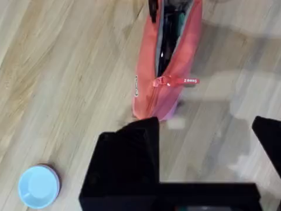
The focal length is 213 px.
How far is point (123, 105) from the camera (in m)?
0.417
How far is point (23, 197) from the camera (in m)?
0.407
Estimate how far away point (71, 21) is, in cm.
43.8
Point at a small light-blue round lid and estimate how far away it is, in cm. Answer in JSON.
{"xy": [38, 187], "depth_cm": 41.2}
